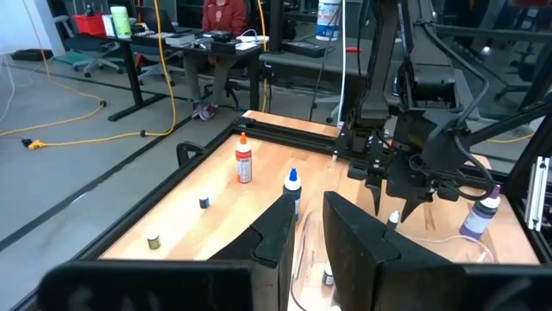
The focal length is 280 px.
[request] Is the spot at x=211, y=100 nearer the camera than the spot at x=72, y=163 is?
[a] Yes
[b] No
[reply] b
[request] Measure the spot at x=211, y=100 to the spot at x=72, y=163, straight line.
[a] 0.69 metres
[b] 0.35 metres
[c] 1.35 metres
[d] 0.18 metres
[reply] c
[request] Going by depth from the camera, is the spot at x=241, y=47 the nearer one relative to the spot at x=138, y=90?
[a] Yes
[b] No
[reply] a
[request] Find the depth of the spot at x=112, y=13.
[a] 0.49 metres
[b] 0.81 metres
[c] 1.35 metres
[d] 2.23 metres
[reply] d
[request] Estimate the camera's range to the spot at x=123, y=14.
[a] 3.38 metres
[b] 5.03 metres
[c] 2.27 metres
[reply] c
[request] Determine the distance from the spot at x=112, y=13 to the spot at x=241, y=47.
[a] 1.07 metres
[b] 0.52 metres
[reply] a
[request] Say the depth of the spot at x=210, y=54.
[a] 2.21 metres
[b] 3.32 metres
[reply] a
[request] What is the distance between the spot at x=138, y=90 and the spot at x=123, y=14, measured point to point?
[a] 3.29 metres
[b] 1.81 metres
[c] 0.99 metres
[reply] c
